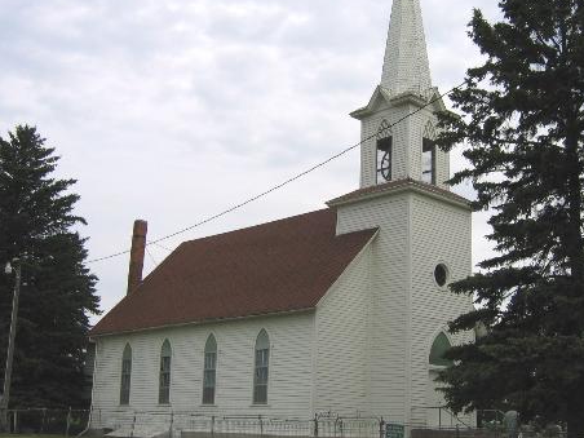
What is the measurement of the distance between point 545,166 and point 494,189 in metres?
1.72

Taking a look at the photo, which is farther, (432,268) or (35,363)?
(35,363)

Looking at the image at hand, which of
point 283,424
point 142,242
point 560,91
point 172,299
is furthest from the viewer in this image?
point 142,242

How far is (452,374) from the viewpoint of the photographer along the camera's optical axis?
63.6ft

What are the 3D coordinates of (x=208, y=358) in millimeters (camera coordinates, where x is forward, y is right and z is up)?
(34377, -3395, -5695)

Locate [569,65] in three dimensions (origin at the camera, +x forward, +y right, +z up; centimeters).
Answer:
(1952, 660, 366)

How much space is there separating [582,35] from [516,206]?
167 inches

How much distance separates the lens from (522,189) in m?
19.6

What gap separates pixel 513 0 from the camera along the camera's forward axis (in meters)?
20.3

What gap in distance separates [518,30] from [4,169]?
32.8 m

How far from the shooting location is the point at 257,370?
1237 inches

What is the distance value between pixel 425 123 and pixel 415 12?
5029 mm

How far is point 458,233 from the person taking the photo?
3230 cm

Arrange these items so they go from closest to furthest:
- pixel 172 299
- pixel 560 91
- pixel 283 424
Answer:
1. pixel 560 91
2. pixel 283 424
3. pixel 172 299

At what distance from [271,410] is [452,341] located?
7.12m

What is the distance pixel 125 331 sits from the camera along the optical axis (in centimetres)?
3916

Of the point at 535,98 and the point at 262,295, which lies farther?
the point at 262,295

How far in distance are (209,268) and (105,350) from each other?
6.86 meters

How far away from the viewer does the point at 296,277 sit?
32.0 m

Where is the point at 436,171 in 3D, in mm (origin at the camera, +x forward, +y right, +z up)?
(32637, 5686, 1885)

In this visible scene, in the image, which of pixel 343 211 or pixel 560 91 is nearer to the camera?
pixel 560 91

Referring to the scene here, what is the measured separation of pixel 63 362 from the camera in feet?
149

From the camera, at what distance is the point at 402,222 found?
30.7 m
